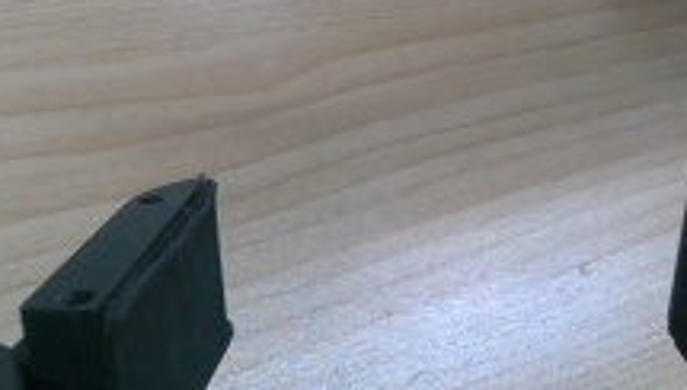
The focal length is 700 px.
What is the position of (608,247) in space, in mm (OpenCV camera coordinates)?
(64, 13, 163)

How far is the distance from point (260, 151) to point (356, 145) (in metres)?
0.023

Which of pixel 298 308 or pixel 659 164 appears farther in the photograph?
pixel 659 164

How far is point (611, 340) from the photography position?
0.149 metres

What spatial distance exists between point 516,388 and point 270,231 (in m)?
0.062

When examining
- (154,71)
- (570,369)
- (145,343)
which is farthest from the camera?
(154,71)

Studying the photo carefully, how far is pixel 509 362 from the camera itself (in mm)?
143

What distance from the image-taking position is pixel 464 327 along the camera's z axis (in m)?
0.146

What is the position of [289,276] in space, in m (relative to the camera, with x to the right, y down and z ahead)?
(-0.011, 0.017, 0.148)

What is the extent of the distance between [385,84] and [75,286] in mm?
119

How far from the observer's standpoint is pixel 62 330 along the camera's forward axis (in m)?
0.072

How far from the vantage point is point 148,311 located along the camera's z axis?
0.080 meters

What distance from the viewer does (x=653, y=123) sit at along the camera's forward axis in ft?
0.619

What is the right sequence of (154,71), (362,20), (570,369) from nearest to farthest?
(570,369) < (154,71) < (362,20)

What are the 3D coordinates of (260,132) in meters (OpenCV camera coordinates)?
(-0.019, -0.015, 0.168)

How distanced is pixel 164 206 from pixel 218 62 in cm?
9.0

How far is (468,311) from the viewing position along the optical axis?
0.149 metres

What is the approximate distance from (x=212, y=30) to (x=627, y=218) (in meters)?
0.116

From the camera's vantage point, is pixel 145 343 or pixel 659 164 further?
pixel 659 164

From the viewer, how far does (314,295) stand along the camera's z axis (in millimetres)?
146

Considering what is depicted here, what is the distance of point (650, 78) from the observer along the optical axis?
199 mm

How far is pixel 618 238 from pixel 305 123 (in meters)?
0.082
